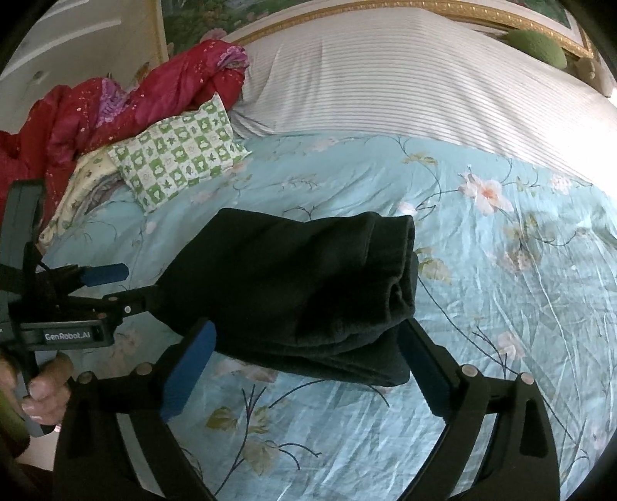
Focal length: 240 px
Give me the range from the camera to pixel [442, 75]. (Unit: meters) 0.332 m
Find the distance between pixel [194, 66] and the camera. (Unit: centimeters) 43.4 cm
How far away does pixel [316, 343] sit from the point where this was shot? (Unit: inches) 5.8 in
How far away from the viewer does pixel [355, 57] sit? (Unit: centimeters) 39.6 cm
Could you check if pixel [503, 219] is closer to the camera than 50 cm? yep
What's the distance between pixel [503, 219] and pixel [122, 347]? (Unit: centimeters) 55.1 cm
